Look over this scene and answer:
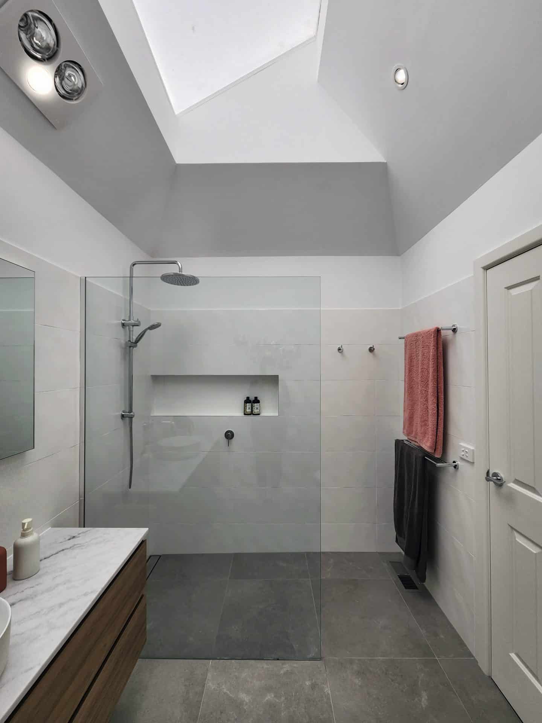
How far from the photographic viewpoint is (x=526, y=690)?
4.42 ft

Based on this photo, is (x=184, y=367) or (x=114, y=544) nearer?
(x=114, y=544)

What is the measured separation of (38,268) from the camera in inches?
56.0

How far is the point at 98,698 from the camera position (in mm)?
1027

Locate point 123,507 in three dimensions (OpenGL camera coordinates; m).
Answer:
(-0.77, -0.77, -1.84)

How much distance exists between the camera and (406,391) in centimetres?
234

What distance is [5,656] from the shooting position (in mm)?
757

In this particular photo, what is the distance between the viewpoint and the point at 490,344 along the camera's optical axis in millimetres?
1581

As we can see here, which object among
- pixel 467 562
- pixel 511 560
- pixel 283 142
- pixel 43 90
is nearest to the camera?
pixel 43 90

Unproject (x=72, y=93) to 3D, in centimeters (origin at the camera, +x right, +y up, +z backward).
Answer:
(-74, 100, -130)

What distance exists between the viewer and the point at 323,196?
232cm

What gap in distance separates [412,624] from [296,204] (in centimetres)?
261

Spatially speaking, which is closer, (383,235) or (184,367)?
(184,367)

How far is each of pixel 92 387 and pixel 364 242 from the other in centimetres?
206

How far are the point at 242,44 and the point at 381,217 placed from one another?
1.29m

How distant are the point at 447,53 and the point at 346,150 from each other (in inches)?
31.0

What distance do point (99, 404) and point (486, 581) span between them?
2.04 m

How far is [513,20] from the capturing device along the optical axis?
3.62 ft

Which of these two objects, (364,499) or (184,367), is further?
(364,499)

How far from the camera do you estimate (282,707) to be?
1435 millimetres

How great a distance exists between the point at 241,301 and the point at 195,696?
5.71 feet

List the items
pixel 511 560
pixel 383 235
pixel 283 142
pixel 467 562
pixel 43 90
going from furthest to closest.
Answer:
pixel 383 235 > pixel 283 142 > pixel 467 562 > pixel 511 560 > pixel 43 90

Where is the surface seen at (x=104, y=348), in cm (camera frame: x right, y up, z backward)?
(-87, 7, -182)
